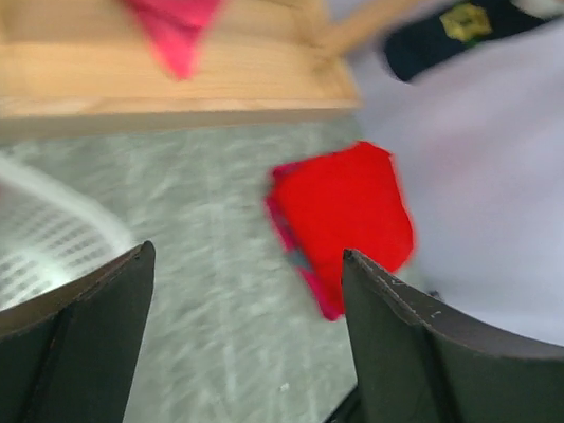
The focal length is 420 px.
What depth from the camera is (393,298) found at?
0.320ft

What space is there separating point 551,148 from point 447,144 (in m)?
0.160

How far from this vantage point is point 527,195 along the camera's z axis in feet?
2.328

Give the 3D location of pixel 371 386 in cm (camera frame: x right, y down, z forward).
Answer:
(2.4, 4.6, 11.0)

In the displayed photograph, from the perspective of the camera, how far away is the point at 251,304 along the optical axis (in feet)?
1.661

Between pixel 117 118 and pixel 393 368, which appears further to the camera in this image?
pixel 117 118

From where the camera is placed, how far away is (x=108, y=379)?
10.6 centimetres

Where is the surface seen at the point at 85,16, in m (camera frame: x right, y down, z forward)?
(-0.217, -0.215, 0.441)

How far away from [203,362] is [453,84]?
0.611 metres

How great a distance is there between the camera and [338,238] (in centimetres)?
58.7

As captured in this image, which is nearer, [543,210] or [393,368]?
[393,368]

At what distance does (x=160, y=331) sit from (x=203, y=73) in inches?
13.14

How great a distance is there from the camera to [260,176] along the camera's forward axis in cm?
58.1

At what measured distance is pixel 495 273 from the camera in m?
0.777

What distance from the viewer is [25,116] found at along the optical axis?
1.079 feet

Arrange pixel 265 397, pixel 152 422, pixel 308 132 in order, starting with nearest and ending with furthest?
1. pixel 152 422
2. pixel 265 397
3. pixel 308 132

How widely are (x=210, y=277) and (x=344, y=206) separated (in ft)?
0.788

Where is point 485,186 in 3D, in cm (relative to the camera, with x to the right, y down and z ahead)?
(35.8, -4.4, 74.3)

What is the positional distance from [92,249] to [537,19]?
51.4cm

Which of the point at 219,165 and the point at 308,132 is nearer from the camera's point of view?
the point at 219,165

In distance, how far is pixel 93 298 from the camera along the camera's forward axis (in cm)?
9.6

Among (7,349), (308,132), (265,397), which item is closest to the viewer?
(7,349)

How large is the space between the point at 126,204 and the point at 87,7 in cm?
22.8
